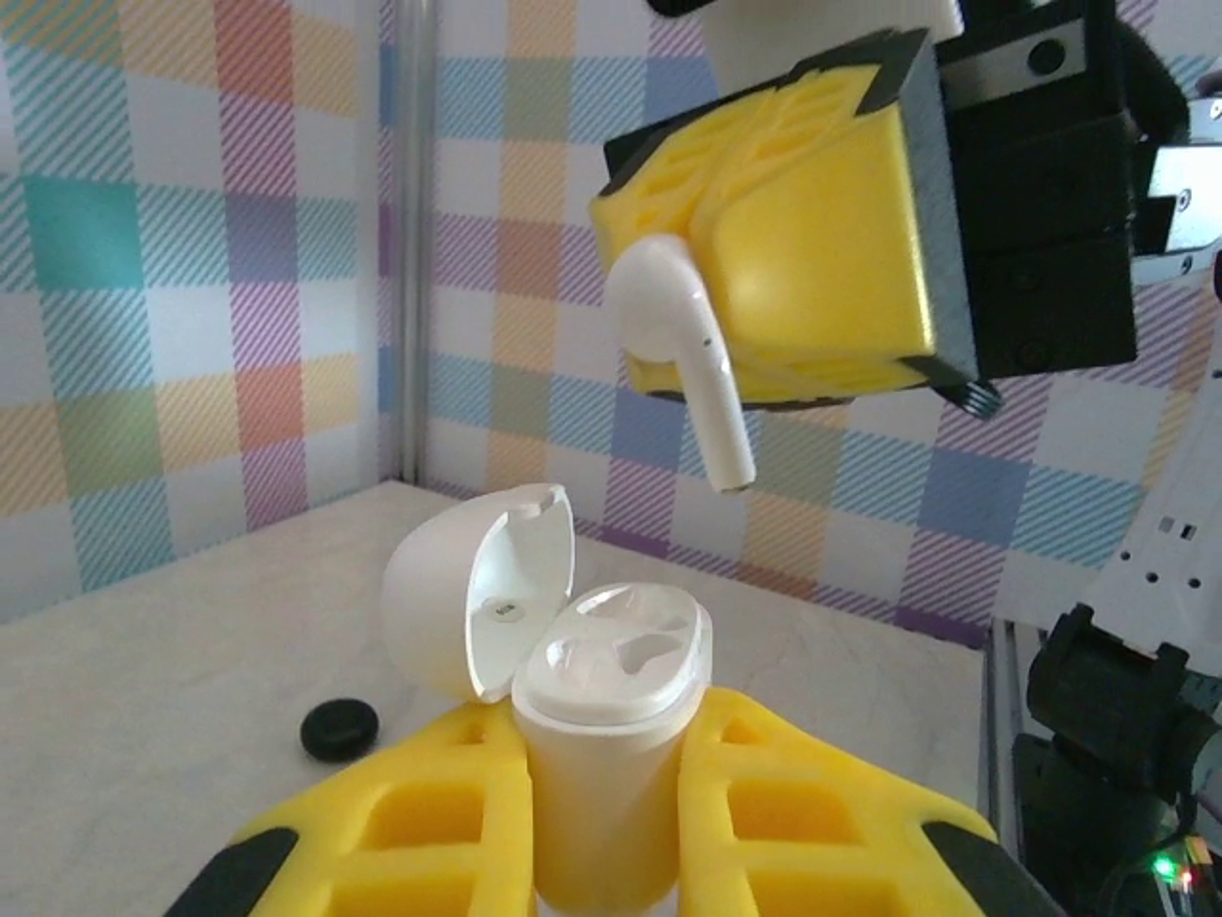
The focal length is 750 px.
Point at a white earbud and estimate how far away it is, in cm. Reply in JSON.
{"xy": [659, 304], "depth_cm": 9.0}
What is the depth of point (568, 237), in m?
0.872
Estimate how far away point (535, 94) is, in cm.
84.8
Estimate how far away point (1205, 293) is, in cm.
62.3
